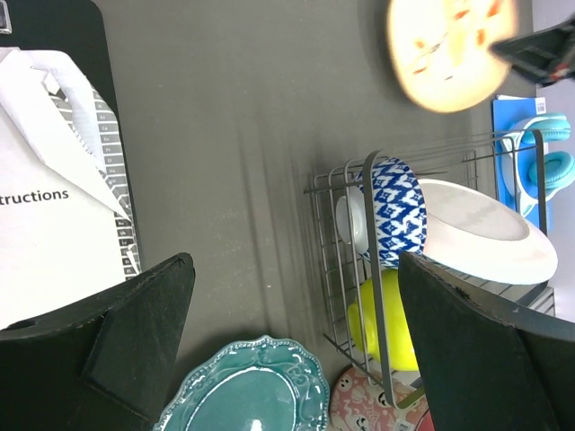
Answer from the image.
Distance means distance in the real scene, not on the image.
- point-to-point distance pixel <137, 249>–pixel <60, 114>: 117 mm.
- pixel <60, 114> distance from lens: 234 mm.
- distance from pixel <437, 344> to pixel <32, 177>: 266 mm.
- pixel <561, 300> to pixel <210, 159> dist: 974 mm.
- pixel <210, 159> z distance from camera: 332 mm.
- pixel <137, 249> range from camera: 294 mm.
